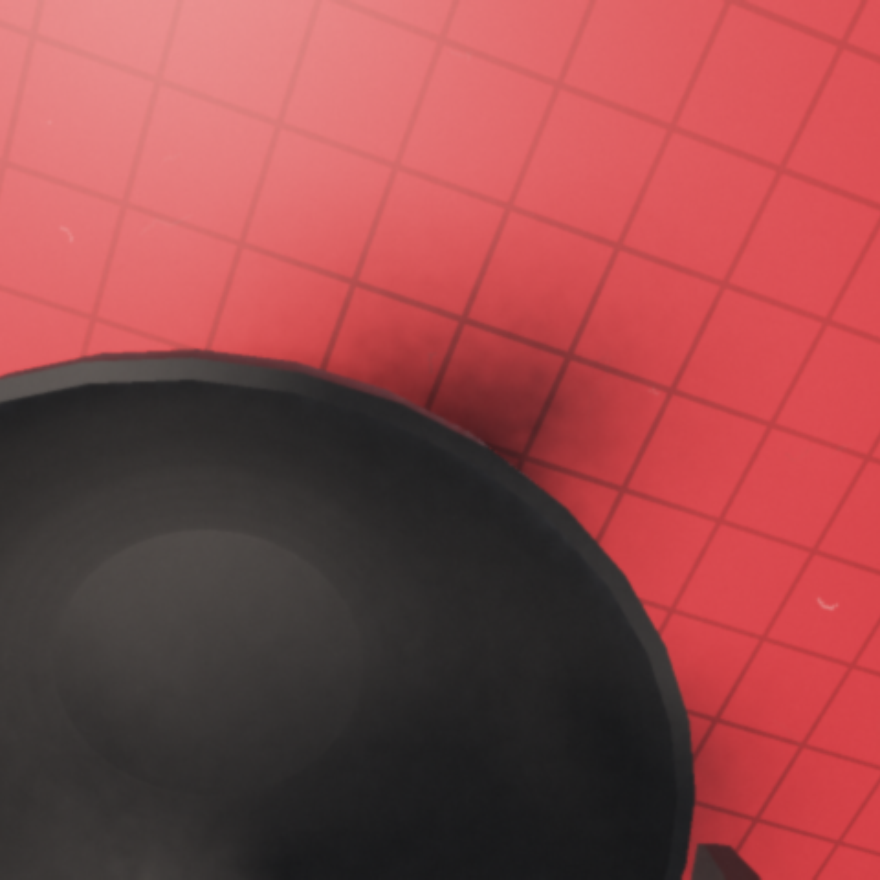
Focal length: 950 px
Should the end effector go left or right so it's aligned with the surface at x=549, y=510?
Right.

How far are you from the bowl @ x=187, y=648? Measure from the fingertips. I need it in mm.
Approximately 112 mm.

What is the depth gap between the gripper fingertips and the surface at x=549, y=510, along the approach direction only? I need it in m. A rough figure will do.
Approximately 0.05 m.

